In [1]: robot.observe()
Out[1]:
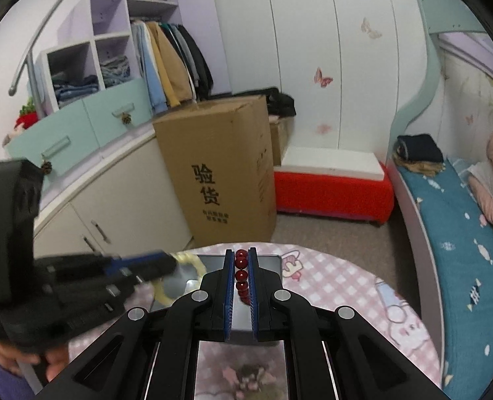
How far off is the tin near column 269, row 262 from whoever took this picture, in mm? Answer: about 231 mm
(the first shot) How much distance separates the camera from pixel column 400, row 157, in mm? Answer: about 977 mm
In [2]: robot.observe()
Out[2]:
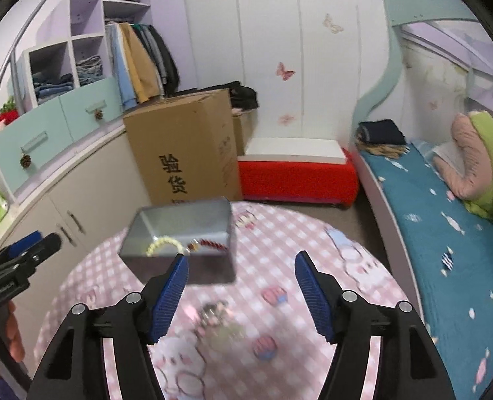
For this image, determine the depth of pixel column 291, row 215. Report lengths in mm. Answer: about 340 mm
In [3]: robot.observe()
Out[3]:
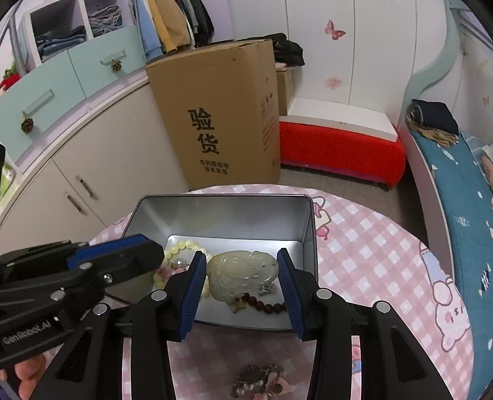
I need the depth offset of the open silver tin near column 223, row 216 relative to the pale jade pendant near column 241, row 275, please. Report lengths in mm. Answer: about 64 mm
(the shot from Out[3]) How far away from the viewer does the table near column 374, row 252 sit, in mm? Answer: about 172 mm
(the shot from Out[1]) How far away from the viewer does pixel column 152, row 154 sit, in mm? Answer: about 880 mm
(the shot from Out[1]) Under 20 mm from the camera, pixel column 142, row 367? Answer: nope
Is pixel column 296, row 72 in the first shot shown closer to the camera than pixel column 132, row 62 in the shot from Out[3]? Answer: nope
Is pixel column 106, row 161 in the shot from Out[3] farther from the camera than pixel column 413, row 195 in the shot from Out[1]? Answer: nope
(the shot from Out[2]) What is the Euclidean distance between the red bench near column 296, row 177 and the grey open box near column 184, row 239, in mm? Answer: about 1037 mm
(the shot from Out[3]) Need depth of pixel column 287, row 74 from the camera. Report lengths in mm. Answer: about 913 mm
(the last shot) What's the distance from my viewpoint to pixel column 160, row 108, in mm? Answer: about 775 mm
